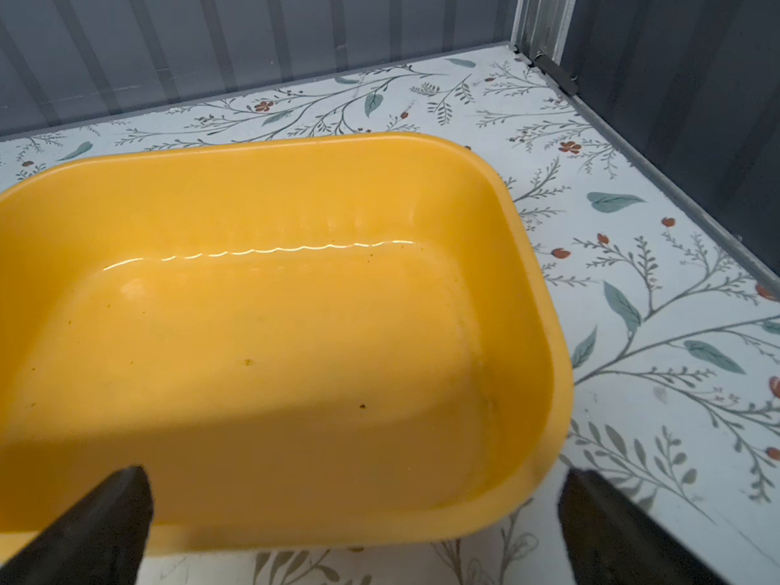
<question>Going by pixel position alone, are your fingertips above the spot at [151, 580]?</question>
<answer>yes</answer>
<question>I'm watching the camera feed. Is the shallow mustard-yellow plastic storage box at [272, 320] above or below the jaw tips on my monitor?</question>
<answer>above</answer>
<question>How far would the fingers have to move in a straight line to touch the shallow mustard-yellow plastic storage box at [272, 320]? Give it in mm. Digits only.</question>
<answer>148</answer>
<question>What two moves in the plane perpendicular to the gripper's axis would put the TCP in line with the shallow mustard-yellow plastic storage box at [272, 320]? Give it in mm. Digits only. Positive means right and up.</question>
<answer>(-49, -51)</answer>
